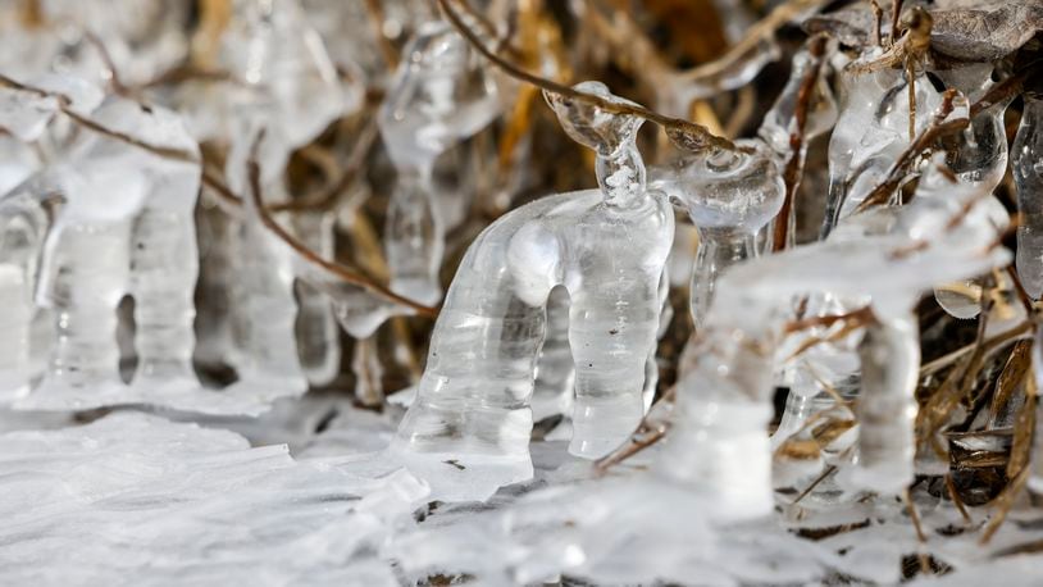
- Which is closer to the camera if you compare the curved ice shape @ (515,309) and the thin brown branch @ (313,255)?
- The curved ice shape
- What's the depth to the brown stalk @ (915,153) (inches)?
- 16.2 inches
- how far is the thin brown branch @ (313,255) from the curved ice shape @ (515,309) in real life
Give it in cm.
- 11.0 centimetres
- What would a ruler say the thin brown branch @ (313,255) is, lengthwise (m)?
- 0.077 metres
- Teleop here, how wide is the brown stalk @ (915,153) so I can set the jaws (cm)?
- 0.4 centimetres
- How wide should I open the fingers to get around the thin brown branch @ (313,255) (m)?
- 0.003 metres
